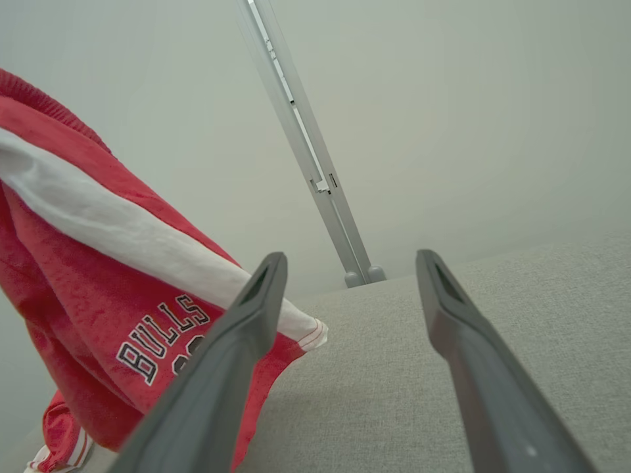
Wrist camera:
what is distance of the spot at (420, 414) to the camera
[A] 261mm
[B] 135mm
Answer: A
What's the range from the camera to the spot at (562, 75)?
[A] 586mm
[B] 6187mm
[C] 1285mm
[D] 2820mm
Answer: A
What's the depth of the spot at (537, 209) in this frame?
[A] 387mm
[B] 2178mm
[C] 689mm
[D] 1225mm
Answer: C
